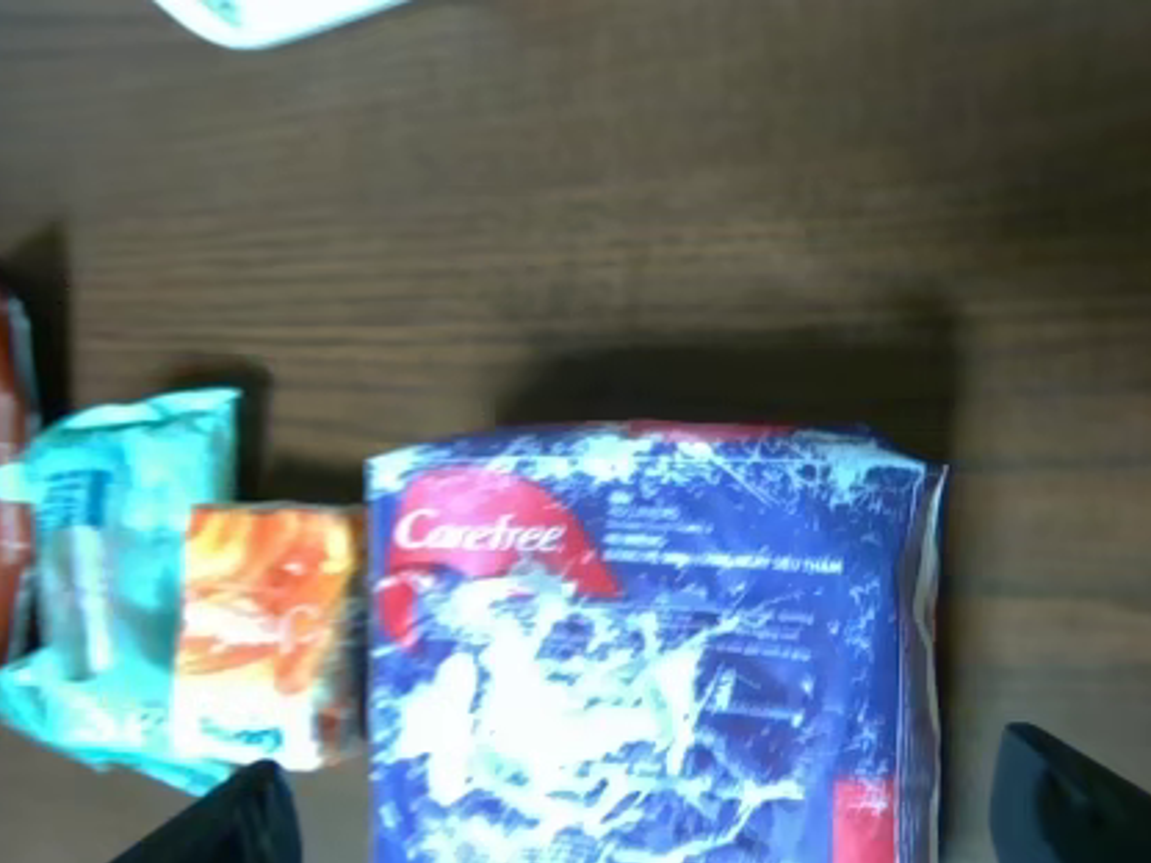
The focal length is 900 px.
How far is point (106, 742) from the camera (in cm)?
26.5
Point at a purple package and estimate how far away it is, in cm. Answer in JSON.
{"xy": [657, 734], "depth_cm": 18.1}
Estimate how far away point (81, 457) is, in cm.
26.6
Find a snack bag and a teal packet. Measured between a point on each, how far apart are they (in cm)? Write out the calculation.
Snack bag: pixel (275, 554), depth: about 25.1 cm
Teal packet: pixel (134, 460), depth: about 26.7 cm
Gap in the image plane: about 5.6 cm
Depth gap = 26.7 - 25.1 = 1.6 cm
Total distance = sqrt(gap in the image plane^2 + depth gap^2) = sqrt(5.6^2 + 1.6^2) = 5.8 cm
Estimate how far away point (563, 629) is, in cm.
18.6
